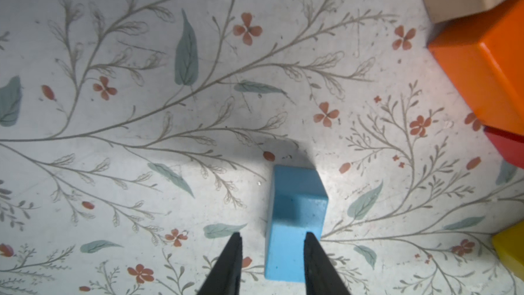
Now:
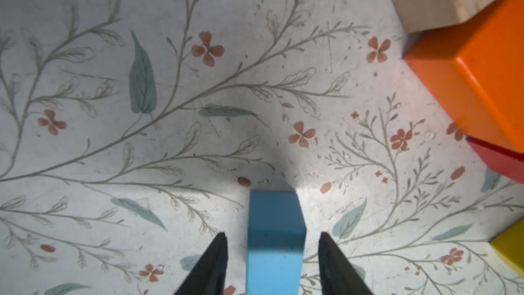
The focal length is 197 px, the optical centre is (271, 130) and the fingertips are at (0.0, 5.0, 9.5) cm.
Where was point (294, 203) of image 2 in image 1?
[314, 181]
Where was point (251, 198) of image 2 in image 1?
[274, 173]
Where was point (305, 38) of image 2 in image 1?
[336, 24]
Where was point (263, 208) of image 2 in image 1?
[285, 183]
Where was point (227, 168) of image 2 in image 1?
[254, 141]
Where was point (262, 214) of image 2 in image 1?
[283, 188]
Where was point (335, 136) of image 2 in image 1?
[357, 118]
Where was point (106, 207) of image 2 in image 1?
[143, 171]
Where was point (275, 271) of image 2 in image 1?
[294, 244]
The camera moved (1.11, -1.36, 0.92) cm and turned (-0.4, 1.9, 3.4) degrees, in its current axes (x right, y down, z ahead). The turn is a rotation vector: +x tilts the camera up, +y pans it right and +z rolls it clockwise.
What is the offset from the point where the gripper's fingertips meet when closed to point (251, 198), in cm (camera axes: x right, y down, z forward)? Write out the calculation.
In image 1: (274, 173)
Lens distortion: small
With the camera's turn undone = (274, 173) rotated by (0.4, -1.9, -3.4) degrees = (270, 171)
Parallax in y = 171 - 198 = -27 px
Pixels from centre = 171 - 130 = 41 px
Depth = (focal length * move down - pixels from centre * move ahead) / parallax = (197 * (-1.36) - 41 * 0.92) / (-27) = (-267.92 - 37.72) / (-27) = -305.64 / (-27) = 11.3 cm
Right of the camera ≈ -1.1 cm
Down from the camera ≈ 3.7 cm
Offset = (right, down, depth) - fingertips = (-1.1, 3.7, 11.3) - (0.0, 5.0, 9.5) = (-1.1, -1.3, 1.8) cm
Between the fingers? no
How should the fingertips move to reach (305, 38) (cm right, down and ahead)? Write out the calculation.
In image 1: (336, 24)
Lens distortion: small
With the camera's turn undone = (336, 24) rotated by (0.4, -1.9, -3.4) degrees = (323, 20)
Parallax in x = 323 - 305 = 18 px
Pixels from centre = 323 - 271 = 52 px
Depth = (focal length * move right - pixels from centre * move ahead) / parallax = (197 * 1.11 - 52 * 0.92) / 18 = (218.67 - 47.84) / 18 = 170.83 / 18 = 9.5 cm
Right of the camera ≈ 1.6 cm
Down from the camera ≈ -4.2 cm
Offset = (right, down, depth) - fingertips = (1.6, -4.2, 9.5) - (0.0, 5.0, 9.5) = (1.6, -9.2, 0.0) cm
Between the fingers? no
